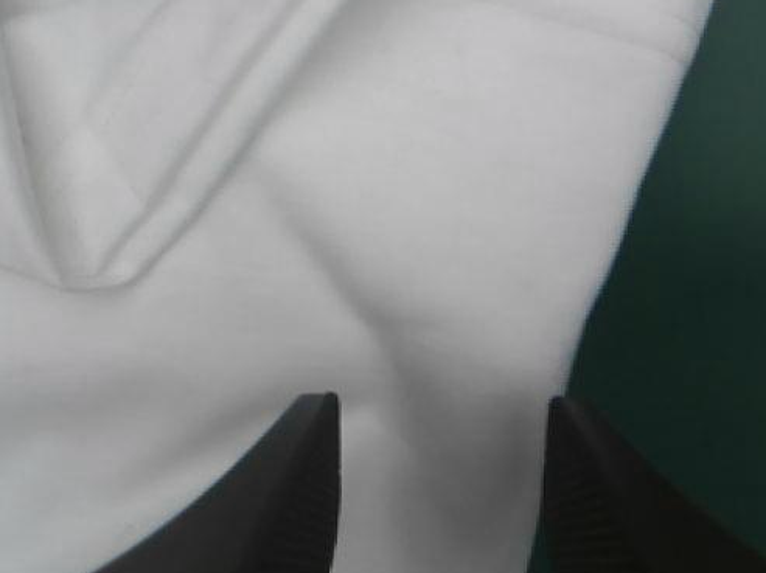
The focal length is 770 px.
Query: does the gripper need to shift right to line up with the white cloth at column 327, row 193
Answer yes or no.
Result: No.
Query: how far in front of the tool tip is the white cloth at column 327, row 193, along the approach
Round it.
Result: 2 inches.
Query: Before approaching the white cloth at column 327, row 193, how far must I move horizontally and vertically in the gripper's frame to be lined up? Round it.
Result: Left: 1 inch and up: 1 inch.
